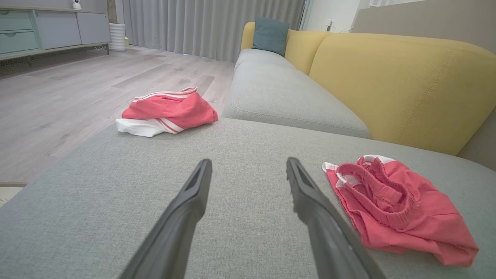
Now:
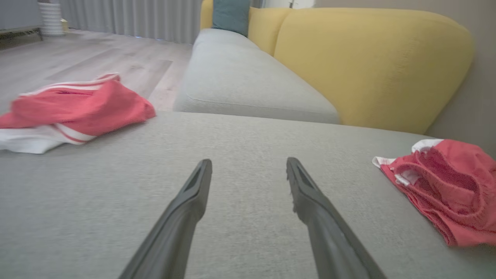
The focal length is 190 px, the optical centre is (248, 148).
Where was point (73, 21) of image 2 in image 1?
[133, 38]
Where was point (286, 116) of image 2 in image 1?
[319, 129]
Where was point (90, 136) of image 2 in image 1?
[182, 129]
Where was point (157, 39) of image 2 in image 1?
[202, 57]
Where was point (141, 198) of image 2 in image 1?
[220, 169]
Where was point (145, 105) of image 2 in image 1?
[212, 111]
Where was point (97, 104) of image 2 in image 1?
[188, 107]
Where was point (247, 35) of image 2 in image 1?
[284, 55]
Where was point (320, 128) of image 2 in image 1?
[348, 139]
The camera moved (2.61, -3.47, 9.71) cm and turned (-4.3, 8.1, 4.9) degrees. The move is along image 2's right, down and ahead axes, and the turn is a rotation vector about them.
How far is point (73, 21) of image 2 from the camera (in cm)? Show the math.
Match in image 1: (133, 38)
Lens distortion: too large to triangulate
Depth by eye ≈ 272.5 cm
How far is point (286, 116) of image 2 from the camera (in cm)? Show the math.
Match in image 1: (319, 129)
Lens distortion: small
With the camera's turn undone = (319, 129) rotated by (4.3, -8.1, -4.9) degrees = (288, 111)
Shift in y = 111 - 116 = -5 px, too small to triangulate
Depth by eye ≈ 59.9 cm
